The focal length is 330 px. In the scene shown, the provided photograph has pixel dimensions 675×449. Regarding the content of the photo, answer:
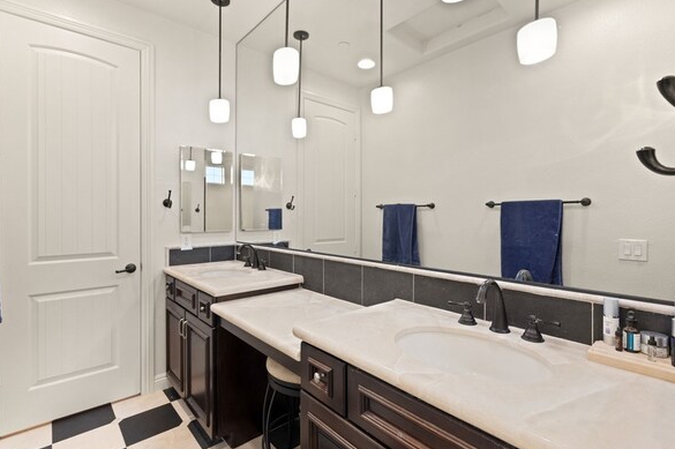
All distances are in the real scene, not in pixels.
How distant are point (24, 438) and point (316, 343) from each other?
6.72ft

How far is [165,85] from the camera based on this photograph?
7.69 feet

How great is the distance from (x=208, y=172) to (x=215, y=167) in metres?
0.07

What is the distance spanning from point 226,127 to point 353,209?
1.49 meters

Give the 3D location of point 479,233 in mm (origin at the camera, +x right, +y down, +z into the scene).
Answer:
(539, 35, 1265)

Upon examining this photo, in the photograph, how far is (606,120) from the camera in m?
0.95

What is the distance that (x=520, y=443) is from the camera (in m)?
0.58

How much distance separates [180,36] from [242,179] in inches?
44.7

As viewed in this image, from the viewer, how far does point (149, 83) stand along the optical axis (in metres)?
2.27

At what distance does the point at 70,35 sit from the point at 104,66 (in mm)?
221

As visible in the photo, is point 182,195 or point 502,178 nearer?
point 502,178

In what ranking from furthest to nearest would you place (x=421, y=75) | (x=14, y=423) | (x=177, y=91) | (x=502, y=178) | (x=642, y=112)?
1. (x=177, y=91)
2. (x=14, y=423)
3. (x=421, y=75)
4. (x=502, y=178)
5. (x=642, y=112)

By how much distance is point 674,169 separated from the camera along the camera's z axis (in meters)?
0.85

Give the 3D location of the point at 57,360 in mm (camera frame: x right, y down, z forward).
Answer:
(-1715, 831, 1970)

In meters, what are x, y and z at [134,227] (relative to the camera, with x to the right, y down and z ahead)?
(-1.40, 0.02, 2.23)

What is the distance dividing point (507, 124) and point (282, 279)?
1366mm

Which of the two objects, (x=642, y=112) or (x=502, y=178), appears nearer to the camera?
(x=642, y=112)

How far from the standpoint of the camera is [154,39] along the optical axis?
229 centimetres

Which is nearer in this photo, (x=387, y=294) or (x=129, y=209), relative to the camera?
(x=387, y=294)

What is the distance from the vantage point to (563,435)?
0.57m

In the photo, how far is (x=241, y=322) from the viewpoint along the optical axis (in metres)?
1.41

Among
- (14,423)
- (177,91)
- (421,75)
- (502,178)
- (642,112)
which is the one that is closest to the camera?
(642,112)

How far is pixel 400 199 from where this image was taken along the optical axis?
1548mm
